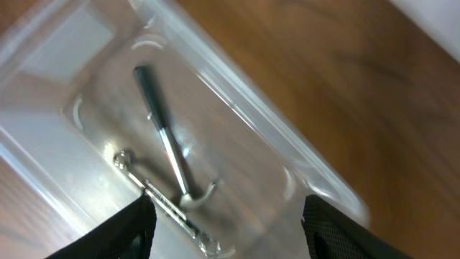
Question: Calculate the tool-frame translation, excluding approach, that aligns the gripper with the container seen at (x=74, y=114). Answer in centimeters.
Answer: 19.3 centimeters to the left; 3.2 centimeters down

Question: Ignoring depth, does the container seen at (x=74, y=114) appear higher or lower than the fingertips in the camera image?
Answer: higher

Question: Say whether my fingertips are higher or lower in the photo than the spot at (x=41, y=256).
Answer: higher

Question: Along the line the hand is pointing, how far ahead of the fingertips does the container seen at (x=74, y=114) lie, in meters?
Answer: ~0.197 meters

